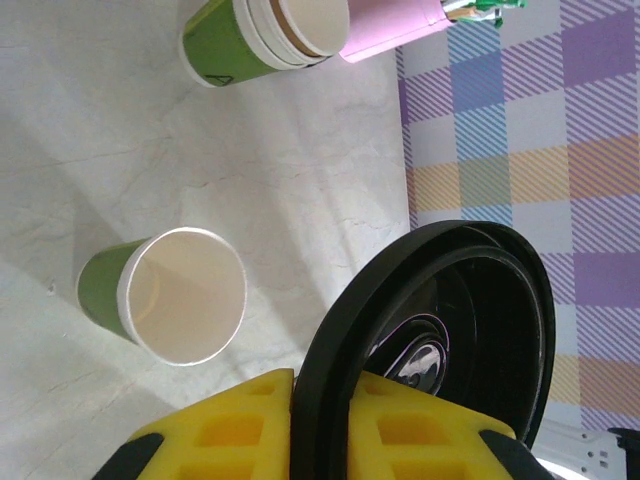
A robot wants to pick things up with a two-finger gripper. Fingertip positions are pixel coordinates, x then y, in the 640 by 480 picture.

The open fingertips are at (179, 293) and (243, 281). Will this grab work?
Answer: Yes

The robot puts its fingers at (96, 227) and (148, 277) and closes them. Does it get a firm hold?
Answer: Yes

